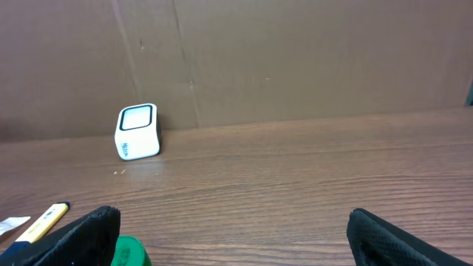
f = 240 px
**What's the hand-relative offset to the jar? [inches] Roughly is fine. Use signs: + is right and down and forward.**
[-4, 4, 3]

